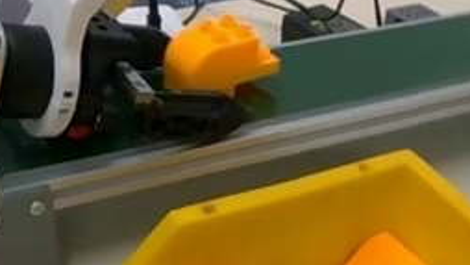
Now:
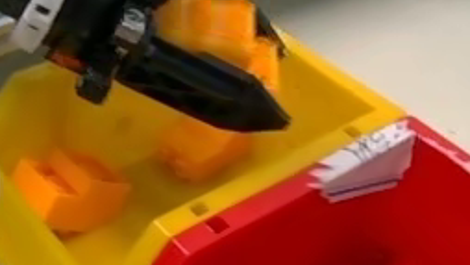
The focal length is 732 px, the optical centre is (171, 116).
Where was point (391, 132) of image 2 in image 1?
out of view
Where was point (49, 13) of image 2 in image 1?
moved
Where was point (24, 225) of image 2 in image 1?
out of view
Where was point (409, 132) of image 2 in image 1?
out of view
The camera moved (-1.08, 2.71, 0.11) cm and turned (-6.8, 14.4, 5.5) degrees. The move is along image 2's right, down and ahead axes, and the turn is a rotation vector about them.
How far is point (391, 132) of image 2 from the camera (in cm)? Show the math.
In image 1: out of view, so can't triangulate
Depth ~ 31.7 cm
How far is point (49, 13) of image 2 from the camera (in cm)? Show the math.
In image 1: it moved, so can't triangulate
Depth ~ 28.2 cm
